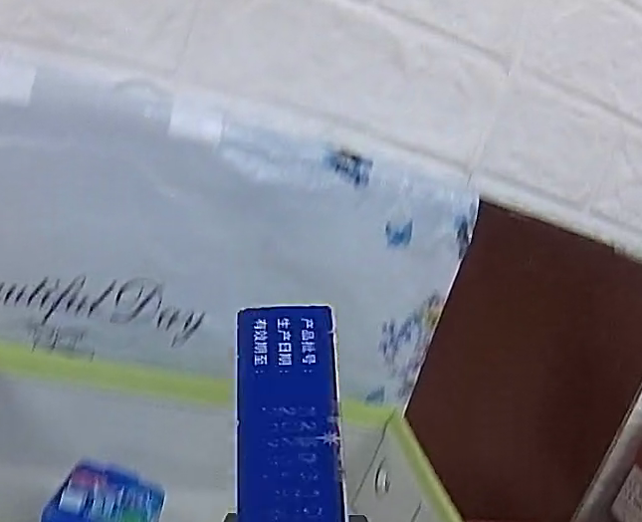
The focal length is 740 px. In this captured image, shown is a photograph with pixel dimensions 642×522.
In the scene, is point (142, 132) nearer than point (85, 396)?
Yes

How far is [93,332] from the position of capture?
426 millimetres

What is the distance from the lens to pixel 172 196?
1.352 feet

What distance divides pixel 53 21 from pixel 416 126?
0.229 meters

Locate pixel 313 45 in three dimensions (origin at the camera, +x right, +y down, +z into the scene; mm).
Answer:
(-4, -129, 428)

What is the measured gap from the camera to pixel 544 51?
468 mm

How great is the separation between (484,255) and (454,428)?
0.441 ft

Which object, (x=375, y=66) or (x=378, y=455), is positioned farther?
(x=378, y=455)

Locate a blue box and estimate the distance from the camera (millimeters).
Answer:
(291, 465), 111 millimeters

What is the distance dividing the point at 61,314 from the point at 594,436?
0.427 m

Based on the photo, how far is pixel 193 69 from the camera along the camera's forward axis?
0.414m

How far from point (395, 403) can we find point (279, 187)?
0.176m

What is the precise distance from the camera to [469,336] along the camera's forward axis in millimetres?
502

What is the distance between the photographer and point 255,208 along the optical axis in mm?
428

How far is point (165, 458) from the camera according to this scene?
0.464 m

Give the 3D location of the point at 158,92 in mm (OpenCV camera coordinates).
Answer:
(-92, -98, 411)

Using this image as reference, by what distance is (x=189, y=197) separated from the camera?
0.416 m

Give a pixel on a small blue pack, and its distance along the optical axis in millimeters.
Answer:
(102,500), 365 millimeters

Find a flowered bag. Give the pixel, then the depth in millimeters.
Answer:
(70, 236), 403 millimeters

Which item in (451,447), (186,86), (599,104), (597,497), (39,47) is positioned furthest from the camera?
(597,497)
